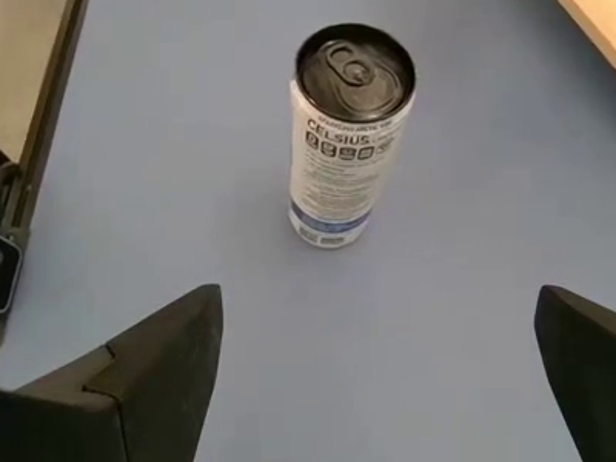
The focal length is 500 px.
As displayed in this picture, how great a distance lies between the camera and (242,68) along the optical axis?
400 millimetres

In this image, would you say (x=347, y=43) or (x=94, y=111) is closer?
(x=347, y=43)

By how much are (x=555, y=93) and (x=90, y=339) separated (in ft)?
1.302

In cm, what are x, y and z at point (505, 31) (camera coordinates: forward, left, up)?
(42.7, -17.5, 17.6)

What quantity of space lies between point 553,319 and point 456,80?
349mm

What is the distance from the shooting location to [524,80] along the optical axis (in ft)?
1.336

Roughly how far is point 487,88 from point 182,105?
9.63 inches

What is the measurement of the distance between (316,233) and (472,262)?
11.4 cm

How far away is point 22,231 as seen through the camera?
0.334m

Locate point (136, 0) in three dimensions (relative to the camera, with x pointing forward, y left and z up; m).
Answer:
(0.422, 0.142, 0.192)

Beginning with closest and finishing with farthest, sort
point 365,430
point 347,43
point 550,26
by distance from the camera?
point 347,43 < point 365,430 < point 550,26

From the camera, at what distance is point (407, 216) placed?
1.169 ft

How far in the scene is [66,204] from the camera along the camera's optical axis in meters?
0.351

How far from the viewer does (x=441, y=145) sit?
380 mm

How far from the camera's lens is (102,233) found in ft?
1.128

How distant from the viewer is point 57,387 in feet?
0.212

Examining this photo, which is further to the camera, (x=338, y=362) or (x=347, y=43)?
(x=338, y=362)

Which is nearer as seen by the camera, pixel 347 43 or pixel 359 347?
pixel 347 43

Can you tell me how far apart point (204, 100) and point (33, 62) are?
1248 millimetres

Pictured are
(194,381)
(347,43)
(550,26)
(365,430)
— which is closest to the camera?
(194,381)

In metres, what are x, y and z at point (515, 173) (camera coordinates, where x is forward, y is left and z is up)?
(0.373, -0.159, 0.044)

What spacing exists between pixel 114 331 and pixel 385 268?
0.585 ft

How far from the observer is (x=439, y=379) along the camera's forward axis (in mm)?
314
